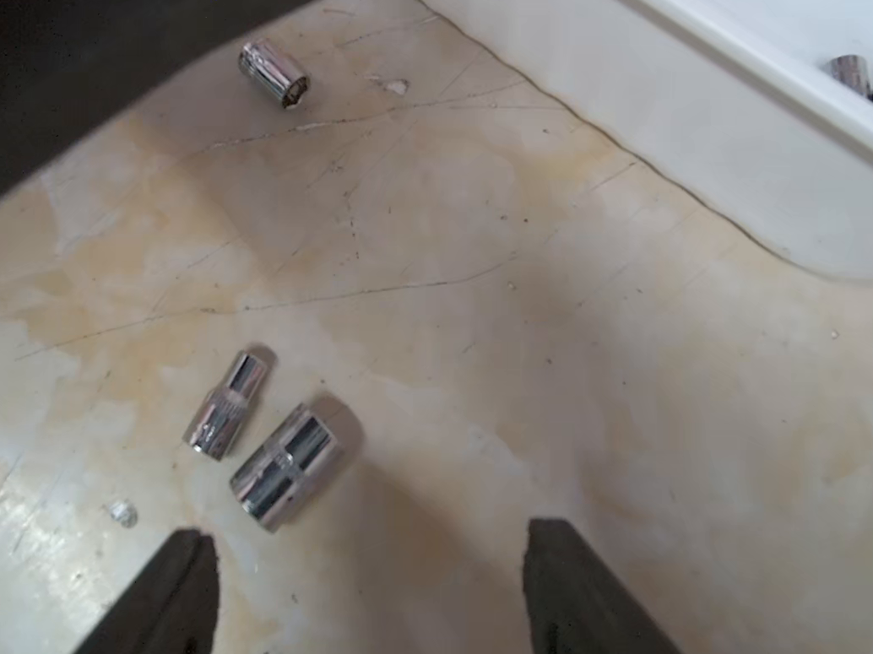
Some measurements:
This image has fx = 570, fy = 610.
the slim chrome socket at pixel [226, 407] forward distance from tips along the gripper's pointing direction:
2 inches.
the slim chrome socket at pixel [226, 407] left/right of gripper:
Left.
